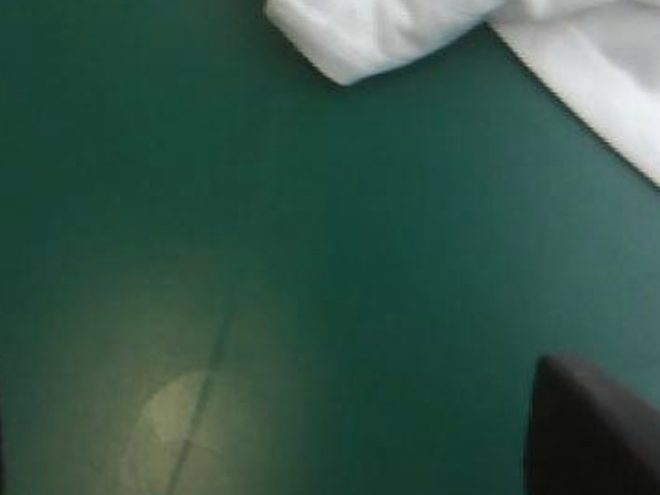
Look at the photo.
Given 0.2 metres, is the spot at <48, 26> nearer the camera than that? Nope
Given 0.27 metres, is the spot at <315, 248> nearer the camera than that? Nope
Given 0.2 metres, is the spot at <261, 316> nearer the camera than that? Nope
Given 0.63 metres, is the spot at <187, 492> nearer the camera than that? Yep
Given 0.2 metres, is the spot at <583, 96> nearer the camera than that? Nope
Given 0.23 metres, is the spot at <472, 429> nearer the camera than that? Nope
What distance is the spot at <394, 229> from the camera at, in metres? 0.347
